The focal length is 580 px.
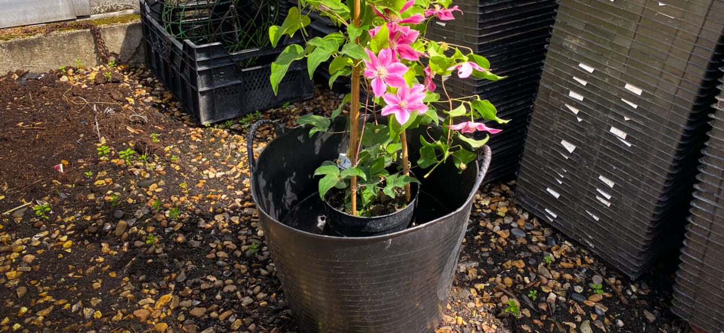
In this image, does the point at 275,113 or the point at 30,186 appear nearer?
the point at 30,186

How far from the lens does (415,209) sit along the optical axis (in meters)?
1.99

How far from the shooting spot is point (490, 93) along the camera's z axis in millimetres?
2568

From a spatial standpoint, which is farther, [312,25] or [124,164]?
[312,25]

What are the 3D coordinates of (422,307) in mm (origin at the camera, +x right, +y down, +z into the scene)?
(202, 469, 1912)

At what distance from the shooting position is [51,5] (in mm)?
3750

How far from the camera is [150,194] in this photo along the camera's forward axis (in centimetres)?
279

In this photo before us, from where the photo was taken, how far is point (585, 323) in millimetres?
2211

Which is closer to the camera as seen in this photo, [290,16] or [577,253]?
[290,16]

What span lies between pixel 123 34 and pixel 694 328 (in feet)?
12.0

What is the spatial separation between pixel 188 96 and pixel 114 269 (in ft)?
4.08

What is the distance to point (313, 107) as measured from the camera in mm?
3541

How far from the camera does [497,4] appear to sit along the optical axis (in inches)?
92.2

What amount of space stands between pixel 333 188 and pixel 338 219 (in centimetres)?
18

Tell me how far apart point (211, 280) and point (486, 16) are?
1.56 meters

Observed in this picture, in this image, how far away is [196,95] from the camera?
3191 millimetres

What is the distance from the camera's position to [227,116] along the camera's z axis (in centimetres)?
334

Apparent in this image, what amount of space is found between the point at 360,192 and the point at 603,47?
1.02 meters

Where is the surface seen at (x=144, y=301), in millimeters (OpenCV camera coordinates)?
(-853, 530, 2260)

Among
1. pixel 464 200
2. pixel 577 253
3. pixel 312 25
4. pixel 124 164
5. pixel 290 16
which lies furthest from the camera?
pixel 312 25

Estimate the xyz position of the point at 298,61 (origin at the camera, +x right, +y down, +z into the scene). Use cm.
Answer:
(-37, -62, 339)

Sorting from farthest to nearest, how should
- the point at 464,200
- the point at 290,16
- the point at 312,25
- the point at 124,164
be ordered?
the point at 312,25, the point at 124,164, the point at 464,200, the point at 290,16

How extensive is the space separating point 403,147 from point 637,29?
88 centimetres
